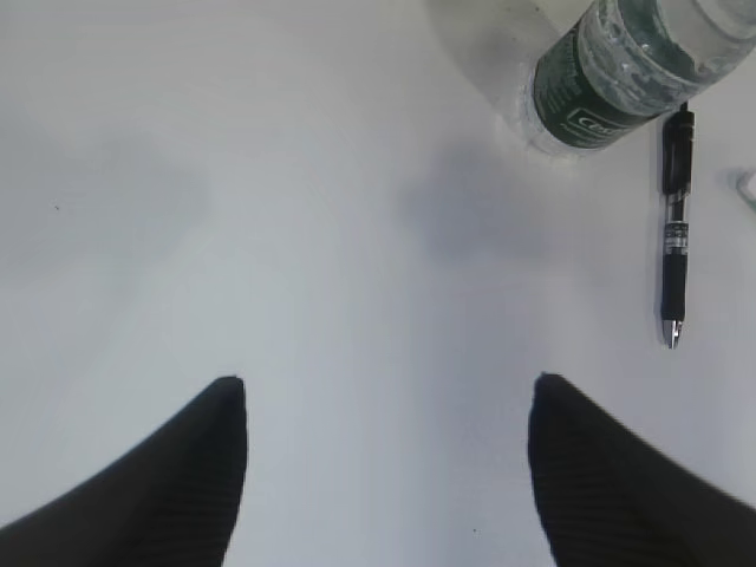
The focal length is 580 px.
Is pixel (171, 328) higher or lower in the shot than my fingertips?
Higher
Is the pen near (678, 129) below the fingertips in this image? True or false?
False
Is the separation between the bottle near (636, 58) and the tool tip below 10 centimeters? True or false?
False
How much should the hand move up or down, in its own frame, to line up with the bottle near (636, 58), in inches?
2.6 inches up
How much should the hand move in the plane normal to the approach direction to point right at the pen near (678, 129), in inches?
6.8 inches to the right, then 0.9 inches up
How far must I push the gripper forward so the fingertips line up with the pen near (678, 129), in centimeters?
24.9 centimeters
